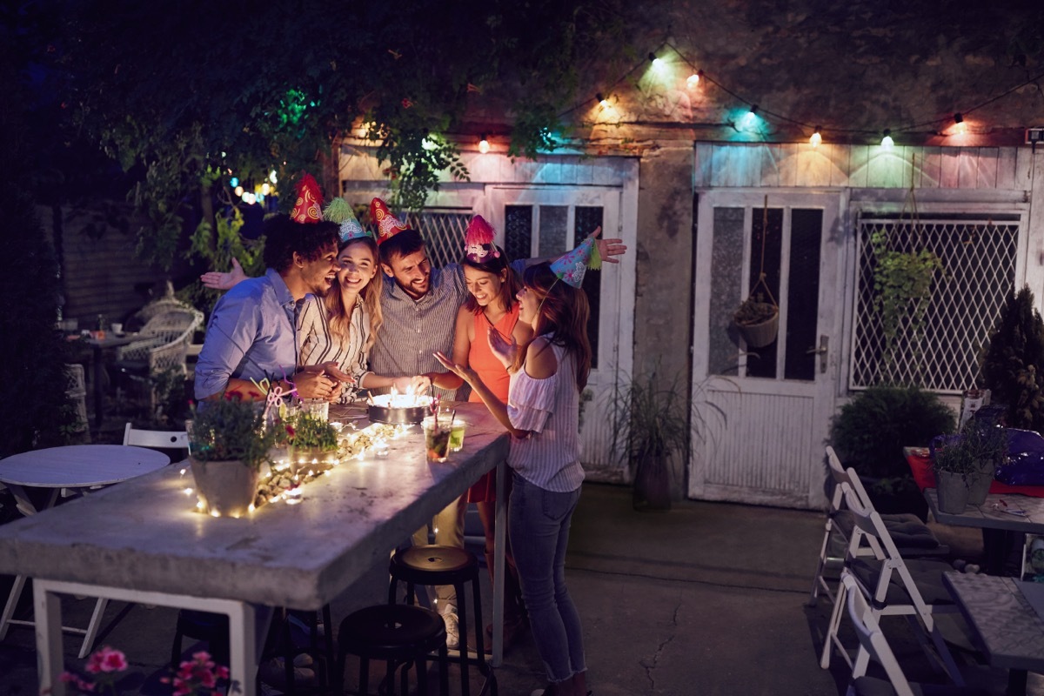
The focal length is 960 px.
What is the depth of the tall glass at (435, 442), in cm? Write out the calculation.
Edge pixels: (437, 415), (433, 462)
Real size ≈ 17.3 cm
Size in the image = √((437 − 433)² + (462 − 415)²) = 47 px
Distance from the camera = focal length × real size ÷ size in the image = 960 × 17.3 ÷ 47 = 353.4 cm
